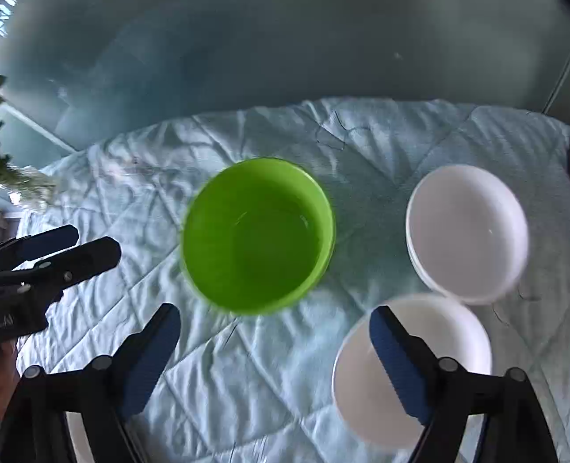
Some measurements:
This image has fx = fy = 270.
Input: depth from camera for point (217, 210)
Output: 8.7 inches
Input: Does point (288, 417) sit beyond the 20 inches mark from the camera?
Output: no
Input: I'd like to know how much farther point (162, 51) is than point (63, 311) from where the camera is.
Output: 2.9 inches
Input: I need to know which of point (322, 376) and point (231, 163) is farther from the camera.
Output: point (231, 163)
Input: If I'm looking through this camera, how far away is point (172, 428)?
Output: 8.2 inches
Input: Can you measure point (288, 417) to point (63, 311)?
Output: 14.0 inches
